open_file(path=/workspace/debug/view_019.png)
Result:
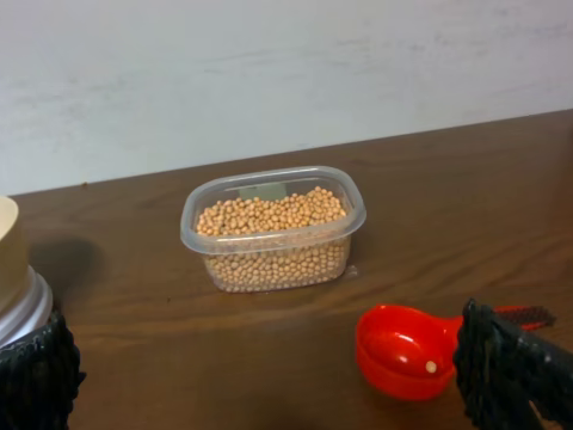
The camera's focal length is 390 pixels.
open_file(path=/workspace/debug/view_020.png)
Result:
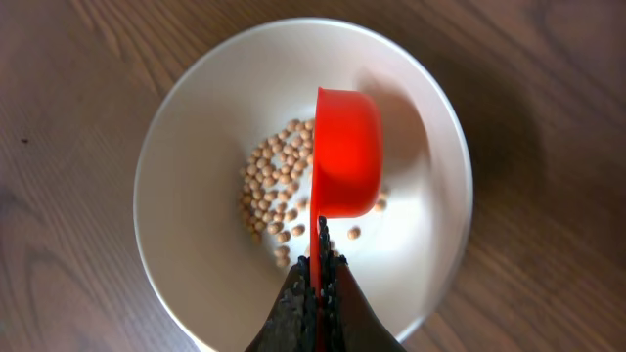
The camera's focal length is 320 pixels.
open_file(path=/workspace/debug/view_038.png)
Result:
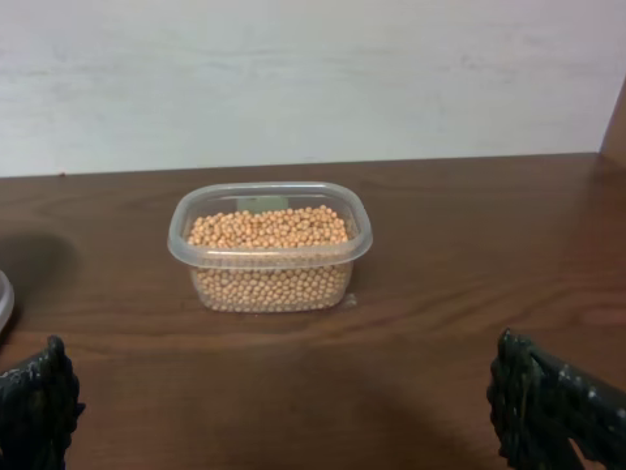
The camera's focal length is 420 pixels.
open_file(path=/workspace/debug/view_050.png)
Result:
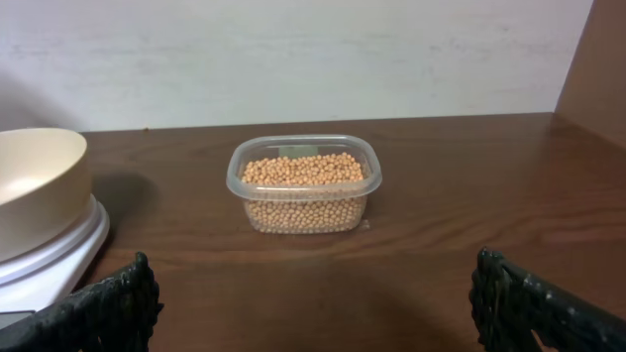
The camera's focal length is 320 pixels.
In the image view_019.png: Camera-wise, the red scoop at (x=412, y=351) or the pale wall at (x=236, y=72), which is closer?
The red scoop
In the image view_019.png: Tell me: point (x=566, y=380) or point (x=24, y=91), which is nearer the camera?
Point (x=566, y=380)
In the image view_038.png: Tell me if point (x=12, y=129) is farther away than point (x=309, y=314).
Yep
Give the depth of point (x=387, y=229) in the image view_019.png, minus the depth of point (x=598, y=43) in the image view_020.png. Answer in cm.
20.9 cm
